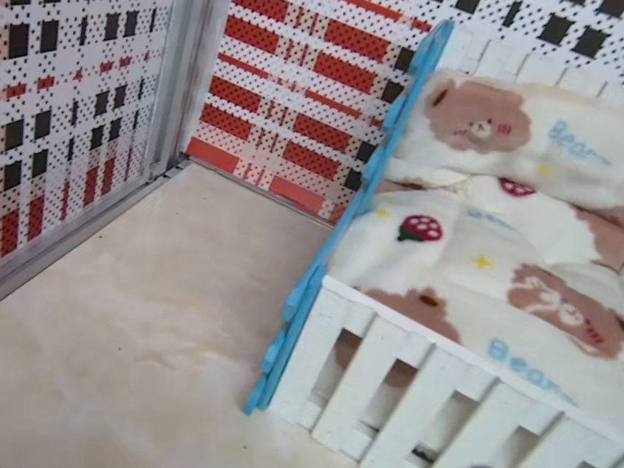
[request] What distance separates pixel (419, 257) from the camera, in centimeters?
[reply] 36.2 cm
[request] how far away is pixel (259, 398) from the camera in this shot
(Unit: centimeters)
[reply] 31.2 cm
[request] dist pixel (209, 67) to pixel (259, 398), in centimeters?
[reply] 39.5 cm
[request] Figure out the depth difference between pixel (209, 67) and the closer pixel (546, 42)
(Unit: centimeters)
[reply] 8.1 cm
